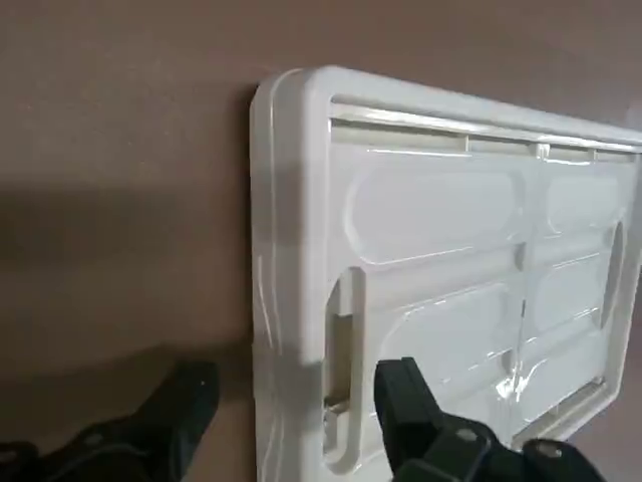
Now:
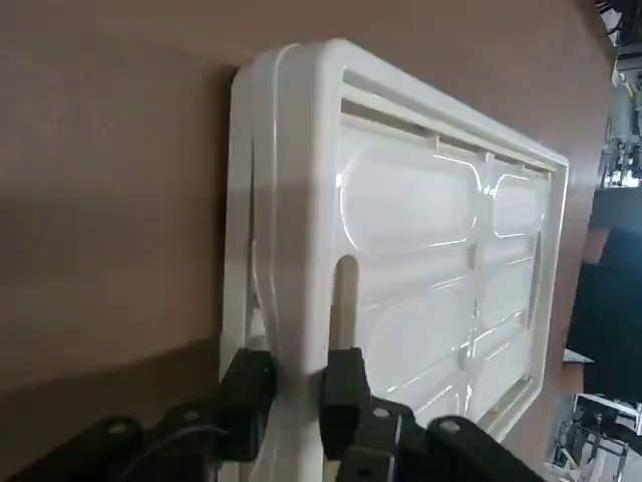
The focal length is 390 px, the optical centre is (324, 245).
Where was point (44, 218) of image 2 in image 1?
[84, 247]
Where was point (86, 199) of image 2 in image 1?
[119, 227]
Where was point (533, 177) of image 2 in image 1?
[612, 161]
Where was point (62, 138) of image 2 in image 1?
[95, 177]
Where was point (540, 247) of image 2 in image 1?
[621, 239]
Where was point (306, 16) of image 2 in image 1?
[324, 27]
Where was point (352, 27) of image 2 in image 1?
[377, 29]
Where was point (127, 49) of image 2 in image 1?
[147, 90]
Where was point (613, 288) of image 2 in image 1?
out of view
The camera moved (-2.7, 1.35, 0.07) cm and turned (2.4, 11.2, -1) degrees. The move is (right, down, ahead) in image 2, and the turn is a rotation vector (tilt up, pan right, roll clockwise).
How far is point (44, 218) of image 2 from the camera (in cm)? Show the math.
Same point in image 1: (84, 247)
Lens distortion: small
Without the rotation = (84, 247) rotated by (-2.4, -11.2, 1) degrees = (-38, 259)
Parallax in x = -38 - 44 = -82 px
Pixels from centre = -38 - 324 = -362 px
Depth = (focal length * move right - pixels from centre * move ahead) / parallax = (390 * (-2.7) - (-362) * 0.07) / (-82) = (-1053 - (-25.34)) / (-82) = -1027.66 / (-82) = 12.5 cm
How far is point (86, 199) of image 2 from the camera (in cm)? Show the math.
Same point in image 1: (119, 227)
Lens distortion: small
Without the rotation = (119, 227) rotated by (-2.4, -11.2, 1) degrees = (10, 237)
Parallax in x = 10 - 86 = -76 px
Pixels from centre = 10 - 324 = -314 px
Depth = (focal length * move right - pixels from centre * move ahead) / parallax = (390 * (-2.7) - (-314) * 0.07) / (-76) = (-1053 - (-21.98)) / (-76) = -1031.02 / (-76) = 13.6 cm
